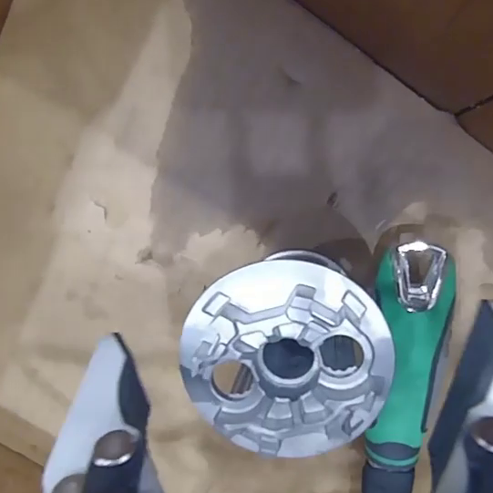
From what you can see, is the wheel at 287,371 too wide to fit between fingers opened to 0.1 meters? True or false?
false
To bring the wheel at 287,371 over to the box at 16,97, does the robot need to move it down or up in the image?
up
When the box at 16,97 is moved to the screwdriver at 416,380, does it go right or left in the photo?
right
